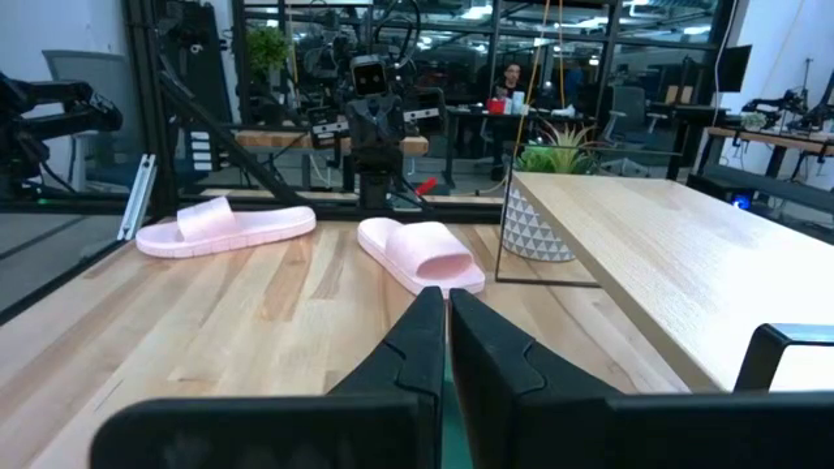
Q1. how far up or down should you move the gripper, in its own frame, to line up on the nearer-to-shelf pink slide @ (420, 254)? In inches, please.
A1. Down: 5.9 inches.

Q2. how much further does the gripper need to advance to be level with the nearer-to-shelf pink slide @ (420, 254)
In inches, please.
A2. 14.7 inches.

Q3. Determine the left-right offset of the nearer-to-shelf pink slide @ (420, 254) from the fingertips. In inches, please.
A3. Left: 0.2 inches.

